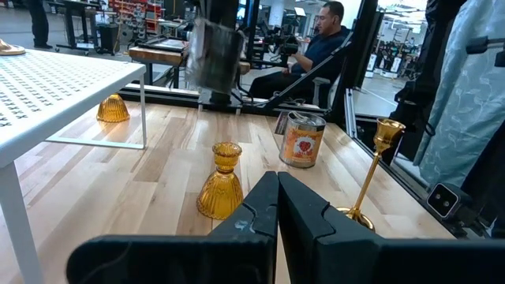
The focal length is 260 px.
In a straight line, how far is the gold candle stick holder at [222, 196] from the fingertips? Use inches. 9.8 inches
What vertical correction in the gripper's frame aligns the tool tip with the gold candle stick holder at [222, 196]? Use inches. 5.1 inches down
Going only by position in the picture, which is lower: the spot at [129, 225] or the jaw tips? the spot at [129, 225]
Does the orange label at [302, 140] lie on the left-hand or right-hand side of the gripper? right
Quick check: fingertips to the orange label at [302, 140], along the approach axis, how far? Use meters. 0.365 meters
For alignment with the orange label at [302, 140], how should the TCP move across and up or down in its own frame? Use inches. 3.2 inches right, 4.1 inches down
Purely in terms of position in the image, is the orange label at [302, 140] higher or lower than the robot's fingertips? higher
